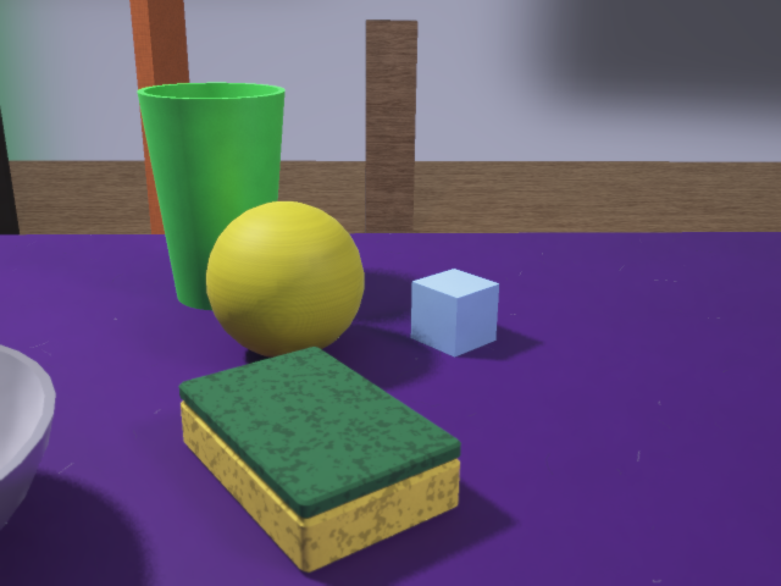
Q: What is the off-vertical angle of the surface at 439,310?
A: 0°
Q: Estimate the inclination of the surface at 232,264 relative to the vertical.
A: 27°
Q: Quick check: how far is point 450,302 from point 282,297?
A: 3.2 inches
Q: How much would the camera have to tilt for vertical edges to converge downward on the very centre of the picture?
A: 70°
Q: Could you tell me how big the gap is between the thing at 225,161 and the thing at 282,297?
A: 0.9 inches
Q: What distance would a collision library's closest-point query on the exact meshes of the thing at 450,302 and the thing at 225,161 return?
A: 3.5 inches
